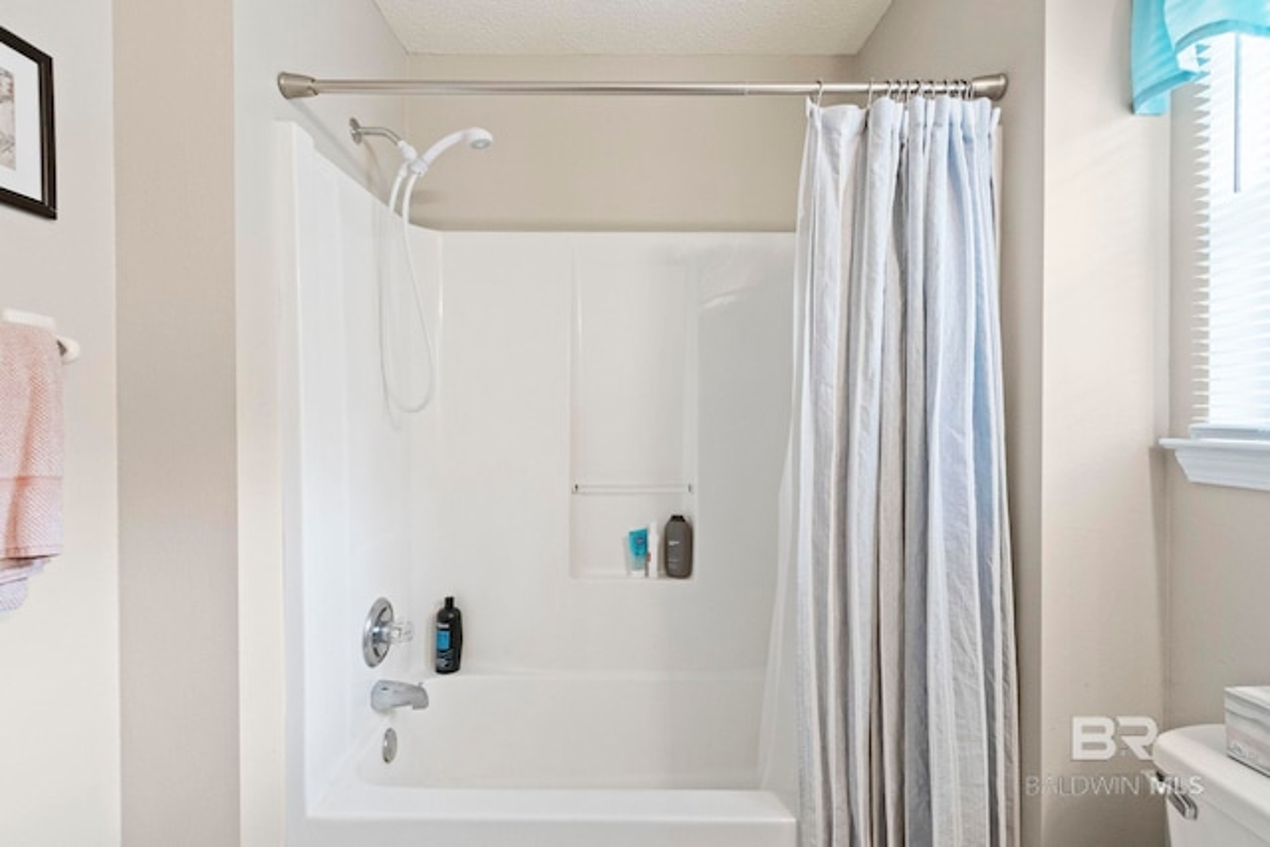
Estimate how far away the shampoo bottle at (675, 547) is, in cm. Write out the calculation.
Opposite edges: (678, 514), (676, 579)
True size ≈ 21.0 cm
Apparent size = √((678 - 676)² + (579 - 514)²) = 65 px
Focal length ≈ 740 px
Depth = focal length · true size / apparent size = 740 · 21.0 / 65 = 239.1 cm
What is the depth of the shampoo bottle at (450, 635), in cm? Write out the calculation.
Opposite edges: (448, 596), (448, 674)
True size ≈ 24.6 cm
Apparent size = 674 - 596 = 78 px
Depth = focal length · true size / apparent size = 740 · 24.6 / 78 = 233.4 cm
